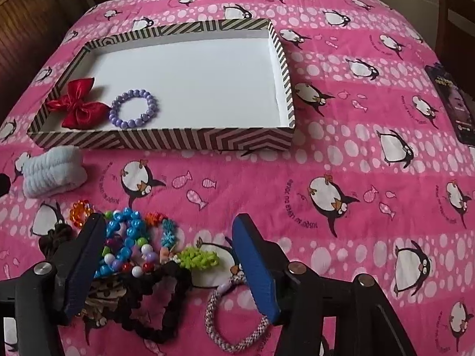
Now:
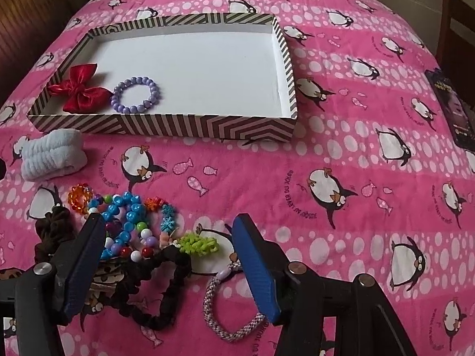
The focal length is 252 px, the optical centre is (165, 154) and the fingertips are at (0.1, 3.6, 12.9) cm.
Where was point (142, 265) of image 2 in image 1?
[144, 280]
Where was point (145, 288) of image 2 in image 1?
[147, 303]
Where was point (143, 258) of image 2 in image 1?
[144, 273]
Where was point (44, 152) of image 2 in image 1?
[44, 170]
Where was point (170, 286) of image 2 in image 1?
[171, 300]
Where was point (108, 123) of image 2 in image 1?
[106, 138]
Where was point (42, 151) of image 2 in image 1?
[42, 169]
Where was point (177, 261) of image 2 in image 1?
[178, 276]
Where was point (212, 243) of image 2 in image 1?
[212, 257]
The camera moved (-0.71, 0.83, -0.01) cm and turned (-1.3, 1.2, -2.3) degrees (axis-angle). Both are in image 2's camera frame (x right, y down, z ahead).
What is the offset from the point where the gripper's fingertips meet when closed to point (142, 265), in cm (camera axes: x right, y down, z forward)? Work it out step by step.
In image 1: (144, 280)
Lens distortion: too large to triangulate
Estimated depth: about 18.3 cm
Right of the camera: about -1.8 cm
Down from the camera: about 8.7 cm
Offset = (right, down, depth) - fingertips = (-1.8, 8.7, 18.3) - (0.1, 3.6, 12.9) = (-1.9, 5.1, 5.4) cm
Between the fingers? no
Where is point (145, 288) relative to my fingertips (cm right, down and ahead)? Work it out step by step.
In image 1: (147, 303)
Lens distortion: too large to triangulate
Estimated depth: about 18.8 cm
Right of the camera: about -1.7 cm
Down from the camera: about 11.1 cm
Offset = (right, down, depth) - fingertips = (-1.7, 11.1, 18.8) - (0.1, 3.6, 12.9) = (-1.8, 7.5, 5.9) cm
Between the fingers? no
